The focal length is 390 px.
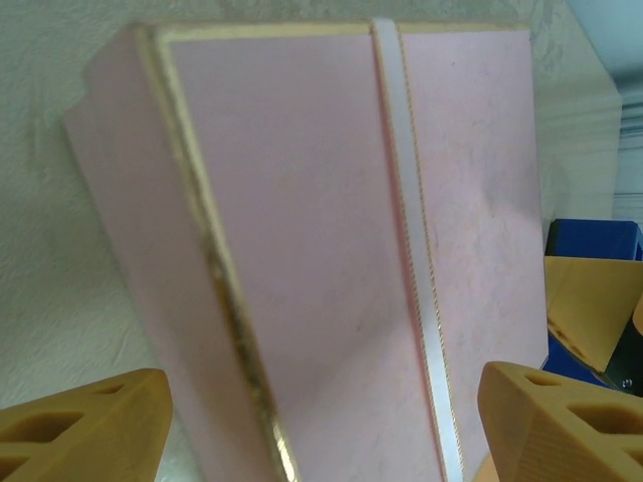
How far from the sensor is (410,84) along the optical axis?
9.3cm

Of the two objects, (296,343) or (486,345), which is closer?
(296,343)

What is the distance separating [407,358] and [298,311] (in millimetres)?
39

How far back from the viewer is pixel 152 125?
63 millimetres

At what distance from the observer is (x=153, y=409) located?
0.086 metres

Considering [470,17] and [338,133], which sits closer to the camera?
[338,133]

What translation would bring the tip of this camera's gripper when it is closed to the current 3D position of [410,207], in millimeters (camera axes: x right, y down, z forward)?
(22, -42, 2)

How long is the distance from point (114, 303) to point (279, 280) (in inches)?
2.86

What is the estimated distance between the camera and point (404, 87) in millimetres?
91

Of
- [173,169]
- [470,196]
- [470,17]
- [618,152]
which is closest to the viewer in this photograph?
[173,169]

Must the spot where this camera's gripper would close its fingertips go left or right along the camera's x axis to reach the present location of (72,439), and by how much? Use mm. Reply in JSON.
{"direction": "left", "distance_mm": 40}

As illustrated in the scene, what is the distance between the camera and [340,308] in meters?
0.082

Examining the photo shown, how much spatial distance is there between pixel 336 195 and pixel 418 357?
0.170 ft

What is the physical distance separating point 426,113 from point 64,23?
0.328 feet

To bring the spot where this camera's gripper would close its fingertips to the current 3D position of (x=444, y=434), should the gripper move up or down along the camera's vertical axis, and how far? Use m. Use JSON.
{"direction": "down", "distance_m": 0.024}

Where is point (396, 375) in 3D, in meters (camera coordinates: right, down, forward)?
(0.019, 0.034, 0.096)

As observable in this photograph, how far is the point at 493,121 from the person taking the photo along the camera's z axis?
4.93 inches

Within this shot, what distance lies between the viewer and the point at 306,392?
0.255ft

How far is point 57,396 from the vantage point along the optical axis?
77 millimetres

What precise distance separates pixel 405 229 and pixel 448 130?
3.3 cm

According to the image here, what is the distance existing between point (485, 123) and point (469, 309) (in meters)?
0.058

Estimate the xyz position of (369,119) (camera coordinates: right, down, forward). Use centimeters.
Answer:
(1.1, -2.6, 8.4)

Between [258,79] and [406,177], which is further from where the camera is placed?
[406,177]

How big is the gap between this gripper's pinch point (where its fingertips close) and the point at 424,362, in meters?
0.030

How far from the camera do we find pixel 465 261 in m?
0.117

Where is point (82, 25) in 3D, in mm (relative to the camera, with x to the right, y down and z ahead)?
(-65, -59, 108)

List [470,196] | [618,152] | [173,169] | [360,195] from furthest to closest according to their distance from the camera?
[618,152], [470,196], [360,195], [173,169]
